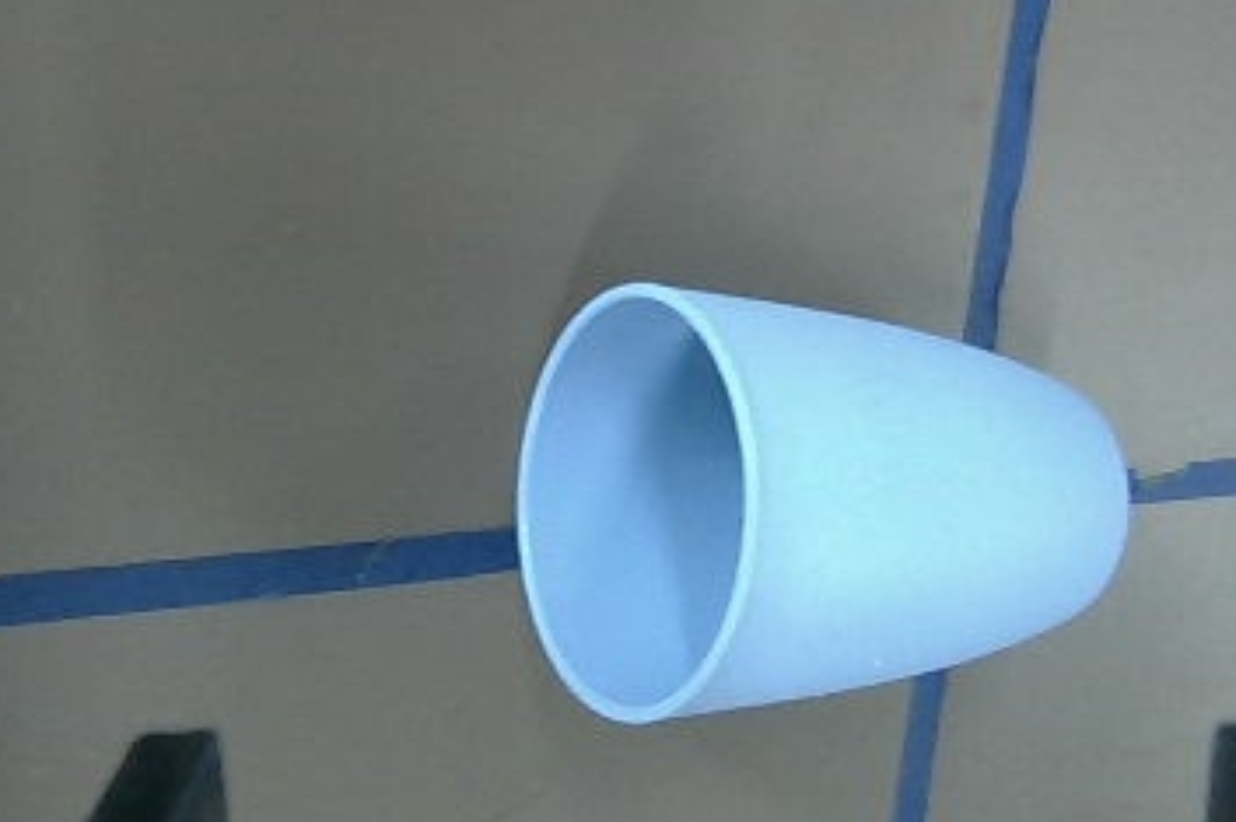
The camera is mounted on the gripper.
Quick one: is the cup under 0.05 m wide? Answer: no
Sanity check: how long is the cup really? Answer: 0.120 m
